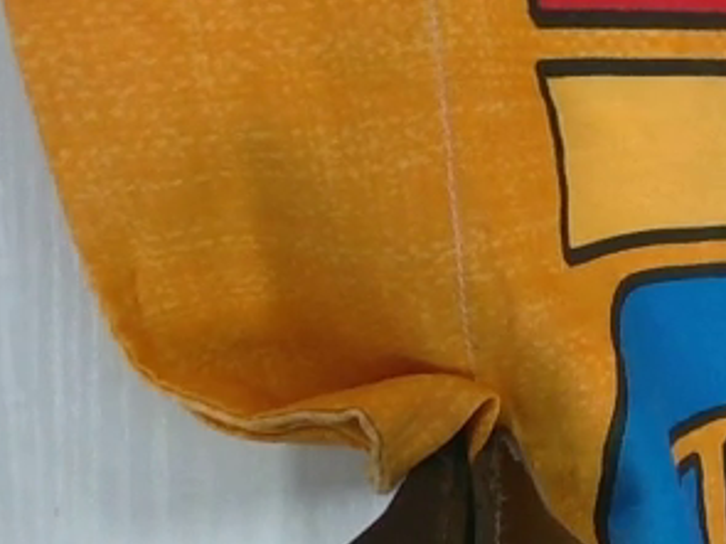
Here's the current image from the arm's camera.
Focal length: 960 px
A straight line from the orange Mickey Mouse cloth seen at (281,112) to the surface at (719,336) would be 0.077 meters long.
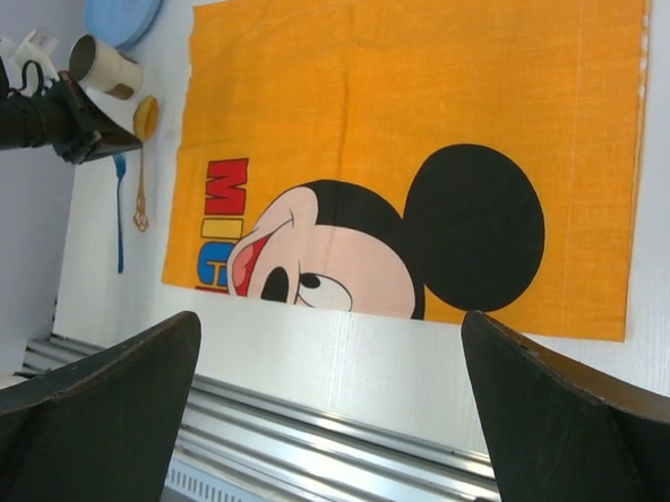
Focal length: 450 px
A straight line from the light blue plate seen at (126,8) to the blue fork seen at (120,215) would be 0.365 meters long.
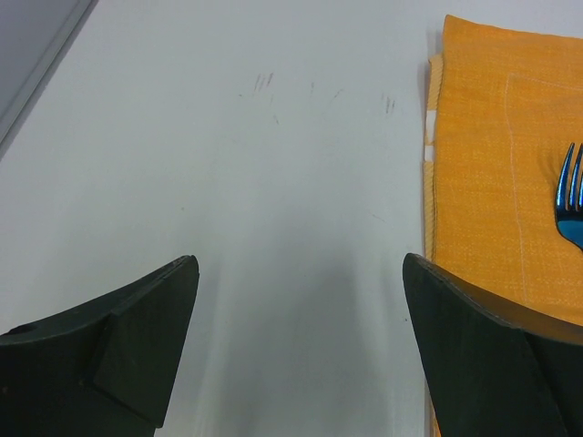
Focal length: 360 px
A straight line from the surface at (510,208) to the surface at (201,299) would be 0.184 meters long.
